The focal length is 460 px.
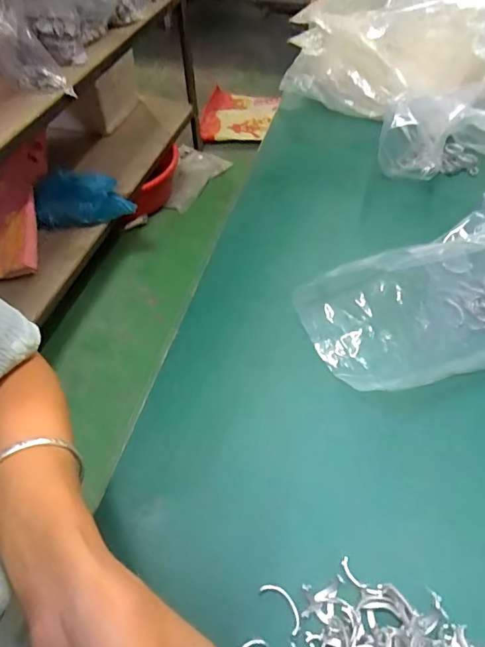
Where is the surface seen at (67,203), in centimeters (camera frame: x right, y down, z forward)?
(-48.8, -33.6, 128.8)

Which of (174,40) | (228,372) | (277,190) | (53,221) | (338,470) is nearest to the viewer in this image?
(338,470)

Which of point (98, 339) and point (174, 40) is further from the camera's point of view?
point (174, 40)

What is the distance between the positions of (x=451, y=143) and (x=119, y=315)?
107.2 cm

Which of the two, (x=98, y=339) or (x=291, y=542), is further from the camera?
(x=98, y=339)

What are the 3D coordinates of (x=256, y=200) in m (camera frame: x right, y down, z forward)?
(0.018, -0.156, 0.584)

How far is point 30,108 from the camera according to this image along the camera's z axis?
1.022 m

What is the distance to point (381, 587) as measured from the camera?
30.8 centimetres

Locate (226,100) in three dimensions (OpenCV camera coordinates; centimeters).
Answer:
(-6.7, -95.7, 197.6)

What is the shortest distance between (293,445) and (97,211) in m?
1.075

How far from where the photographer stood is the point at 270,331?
1.458 feet

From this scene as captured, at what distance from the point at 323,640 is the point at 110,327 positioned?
1230 mm

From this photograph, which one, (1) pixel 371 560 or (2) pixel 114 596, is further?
(1) pixel 371 560

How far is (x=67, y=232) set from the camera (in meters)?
1.253

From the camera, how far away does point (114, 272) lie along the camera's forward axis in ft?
4.993

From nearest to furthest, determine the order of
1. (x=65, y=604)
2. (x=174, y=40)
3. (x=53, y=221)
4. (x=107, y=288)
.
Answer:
(x=65, y=604), (x=53, y=221), (x=107, y=288), (x=174, y=40)

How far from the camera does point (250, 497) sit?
0.352 meters

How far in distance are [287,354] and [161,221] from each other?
1.255 metres

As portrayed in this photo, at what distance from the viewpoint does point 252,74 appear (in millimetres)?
2294

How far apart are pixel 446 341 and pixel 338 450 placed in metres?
0.158

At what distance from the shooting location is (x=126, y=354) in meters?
1.351

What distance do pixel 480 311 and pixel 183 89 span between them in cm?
181.8

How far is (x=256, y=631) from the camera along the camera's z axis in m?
0.296
